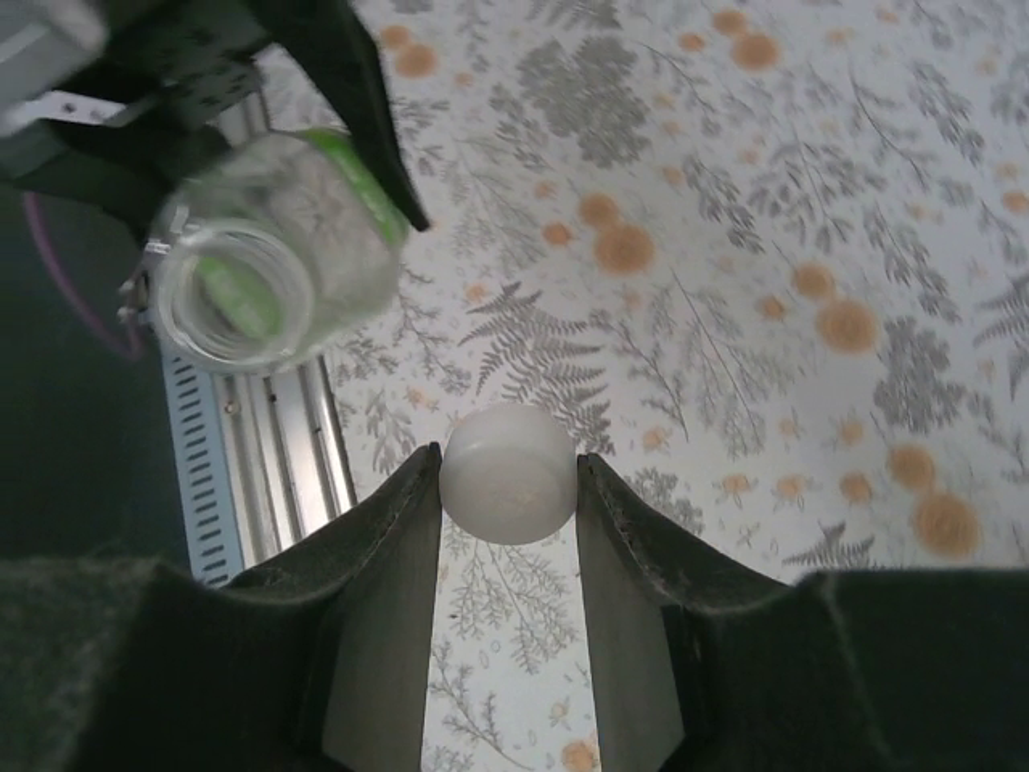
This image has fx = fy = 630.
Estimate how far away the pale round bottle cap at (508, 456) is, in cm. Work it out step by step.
True size: about 3.1 cm
Edge pixels: (508, 404), (508, 544)
Size in the image = 544 - 404 = 140 px
Distance = focal length * true size / size in the image = 630 * 3.1 / 140 = 13.9 cm
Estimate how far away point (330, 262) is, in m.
0.162
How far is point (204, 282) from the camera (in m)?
0.136
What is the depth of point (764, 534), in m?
0.419
